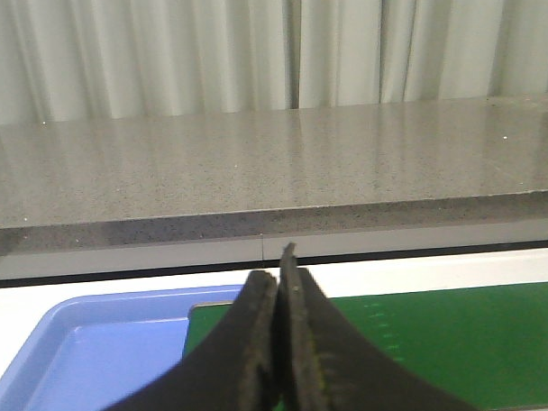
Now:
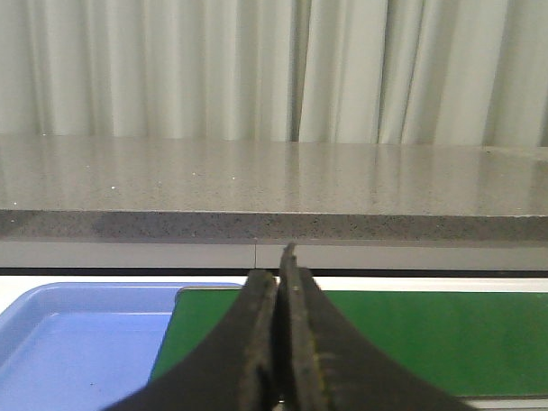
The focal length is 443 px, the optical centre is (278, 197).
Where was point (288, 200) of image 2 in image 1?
[291, 191]
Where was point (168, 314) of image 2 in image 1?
[184, 319]
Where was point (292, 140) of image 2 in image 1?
[292, 106]
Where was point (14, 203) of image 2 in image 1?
[25, 218]
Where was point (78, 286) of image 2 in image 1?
[97, 300]
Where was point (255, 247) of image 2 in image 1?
[262, 241]
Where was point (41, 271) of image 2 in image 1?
[59, 280]
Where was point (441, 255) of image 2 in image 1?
[444, 235]
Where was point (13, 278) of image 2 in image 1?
[34, 289]
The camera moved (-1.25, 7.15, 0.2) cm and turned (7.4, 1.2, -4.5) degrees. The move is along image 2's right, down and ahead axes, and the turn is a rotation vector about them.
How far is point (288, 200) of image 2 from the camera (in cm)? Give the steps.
Match in image 1: (291, 191)
Lens distortion: small
Without the rotation = (291, 191) rotated by (-7.4, -1.2, 4.5) degrees = (280, 249)
Disparity in y = 249 - 200 = 49 px
Pixels from centre = 249 - 197 = 52 px
Depth = (focal length * move down - pixels from centre * move ahead) / disparity = (443 * 7.15 - 52 * 0.2) / 49 = (3167.45 - 10.4) / 49 = 3157.05 / 49 = 64.4 cm
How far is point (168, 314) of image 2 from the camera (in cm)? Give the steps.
Match in image 1: (184, 319)
Lens distortion: small
Without the rotation = (184, 319) rotated by (-7.4, -1.2, 4.5) degrees = (158, 375)
Disparity in y = 375 - 314 = 61 px
Pixels from centre = 375 - 197 = 178 px
Depth = (focal length * move down - pixels from centre * move ahead) / disparity = (443 * 7.15 - 178 * 0.2) / 61 = (3167.45 - 35.6) / 61 = 3131.85 / 61 = 51.3 cm
